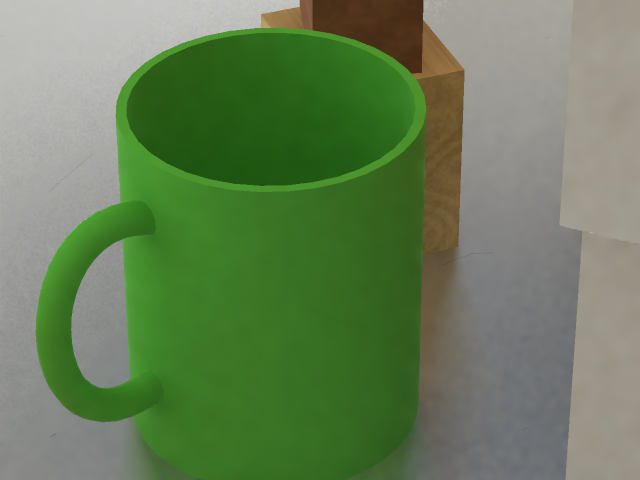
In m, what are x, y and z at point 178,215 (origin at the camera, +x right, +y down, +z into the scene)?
(-0.039, -0.007, 0.711)

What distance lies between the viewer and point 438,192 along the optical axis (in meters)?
0.843

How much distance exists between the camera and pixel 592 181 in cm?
65.8

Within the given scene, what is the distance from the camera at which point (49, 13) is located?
3.236 feet

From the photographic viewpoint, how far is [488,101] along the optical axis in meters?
0.934

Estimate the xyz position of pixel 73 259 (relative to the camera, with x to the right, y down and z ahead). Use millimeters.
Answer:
(-67, 5, 708)

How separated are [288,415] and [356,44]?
111 mm

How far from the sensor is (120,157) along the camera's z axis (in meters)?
0.729

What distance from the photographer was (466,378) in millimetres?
801

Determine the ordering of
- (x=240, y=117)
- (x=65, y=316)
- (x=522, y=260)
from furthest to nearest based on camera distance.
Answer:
1. (x=522, y=260)
2. (x=240, y=117)
3. (x=65, y=316)

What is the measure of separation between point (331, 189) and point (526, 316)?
146mm

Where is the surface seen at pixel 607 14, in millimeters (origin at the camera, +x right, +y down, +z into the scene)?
(70, -55, 630)

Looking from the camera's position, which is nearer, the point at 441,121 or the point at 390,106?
the point at 390,106

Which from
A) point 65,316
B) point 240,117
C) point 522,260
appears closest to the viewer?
point 65,316

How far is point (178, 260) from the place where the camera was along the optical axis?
2.361 ft

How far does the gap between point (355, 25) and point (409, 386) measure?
117 mm

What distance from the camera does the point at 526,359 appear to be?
0.809 meters

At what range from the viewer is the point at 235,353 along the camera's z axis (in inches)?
28.71

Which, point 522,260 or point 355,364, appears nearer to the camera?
point 355,364

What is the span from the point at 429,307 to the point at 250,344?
11.8cm

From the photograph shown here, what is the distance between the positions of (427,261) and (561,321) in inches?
2.09

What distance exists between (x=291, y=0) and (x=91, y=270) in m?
0.189
